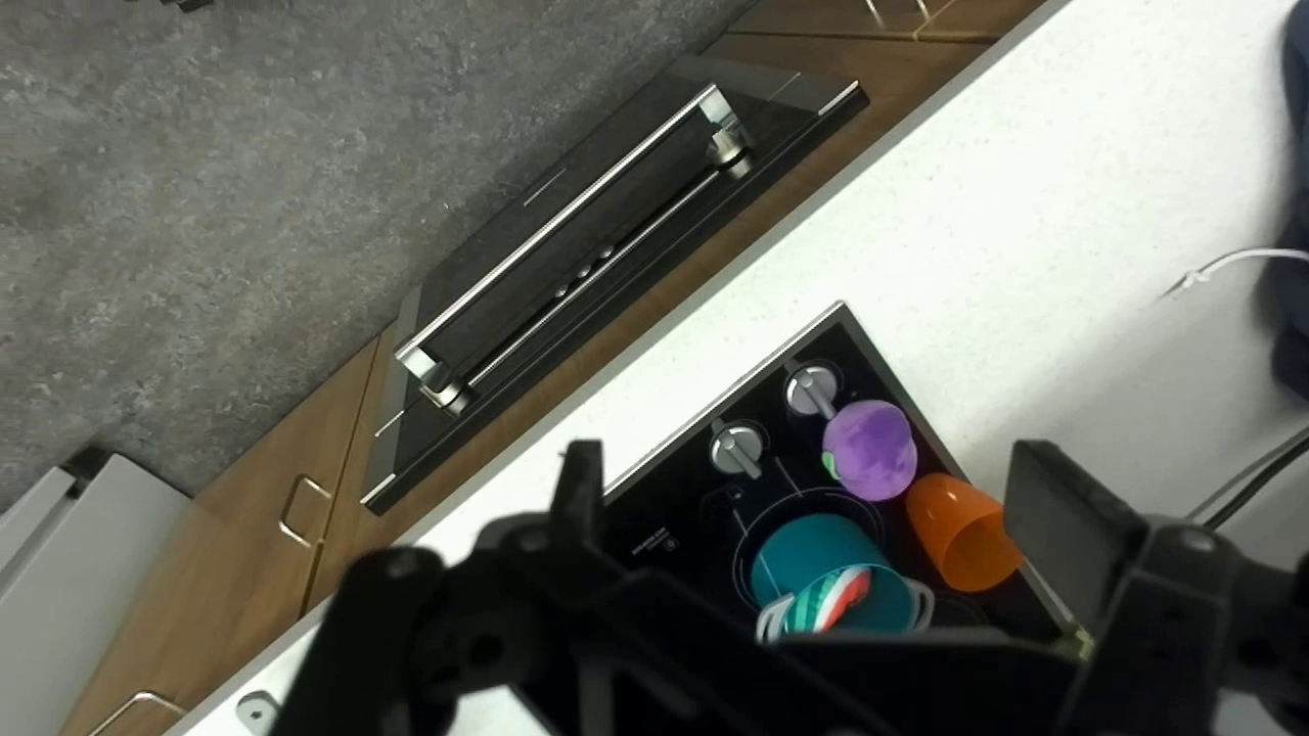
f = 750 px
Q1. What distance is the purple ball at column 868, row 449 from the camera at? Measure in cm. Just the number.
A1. 54.2

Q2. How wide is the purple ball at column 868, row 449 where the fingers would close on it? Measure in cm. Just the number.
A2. 7.0

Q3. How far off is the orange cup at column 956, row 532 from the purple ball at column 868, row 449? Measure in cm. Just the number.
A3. 10.3

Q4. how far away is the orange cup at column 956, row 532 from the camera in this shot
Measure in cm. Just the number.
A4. 56.8

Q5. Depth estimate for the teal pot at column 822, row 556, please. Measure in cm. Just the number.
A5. 57.1

